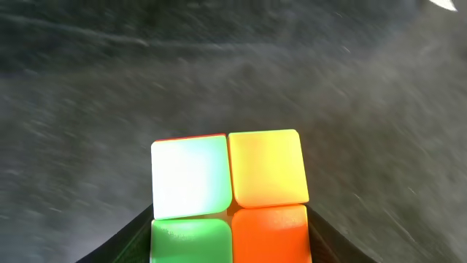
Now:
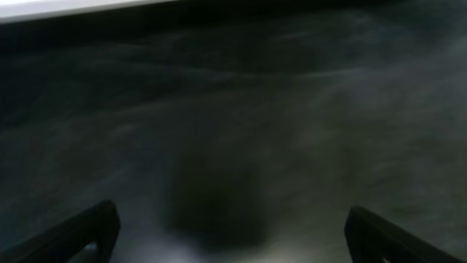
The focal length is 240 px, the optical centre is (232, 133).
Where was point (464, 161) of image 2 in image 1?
[354, 154]
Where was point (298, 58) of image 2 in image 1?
[195, 32]
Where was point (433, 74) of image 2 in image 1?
[339, 62]
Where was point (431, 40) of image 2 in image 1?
[343, 28]
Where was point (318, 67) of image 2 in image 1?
[215, 44]
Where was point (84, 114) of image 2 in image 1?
out of view
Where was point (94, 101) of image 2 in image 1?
out of view
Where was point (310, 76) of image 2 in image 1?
[204, 52]
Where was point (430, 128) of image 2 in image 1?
[324, 118]
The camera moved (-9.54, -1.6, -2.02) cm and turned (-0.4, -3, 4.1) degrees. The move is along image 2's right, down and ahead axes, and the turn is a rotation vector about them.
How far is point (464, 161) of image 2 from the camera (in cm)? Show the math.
In image 1: (354, 154)
Lens distortion: small
Corrected for the turn = (354, 154) rotated by (0.4, 3, -4.1) degrees = (371, 143)
Disparity in x = 371 − 464 = -93 px
Pixels from centre = 371 − 232 = 139 px
Depth = (focal length × move right − pixels from centre × move ahead) ÷ disparity = (240 × (-9.54) − 139 × (-2.02)) ÷ (-93) = (-2289.6 − (-280.78)) ÷ (-93) = -2008.82 ÷ (-93) = 21.6 cm
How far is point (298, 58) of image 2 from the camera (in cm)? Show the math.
In image 1: (195, 32)
Lens distortion: small
Corrected for the turn = (195, 32) rotated by (0.4, 3, -4.1) degrees = (201, 33)
Disparity in x = 201 − 298 = -97 px
Pixels from centre = 201 − 232 = -31 px
Depth = (focal length × move right − pixels from centre × move ahead) ÷ disparity = (240 × (-9.54) − (-31) × (-2.02)) ÷ (-97) = (-2289.6 − 62.62) ÷ (-97) = -2352.22 ÷ (-97) = 24.2 cm
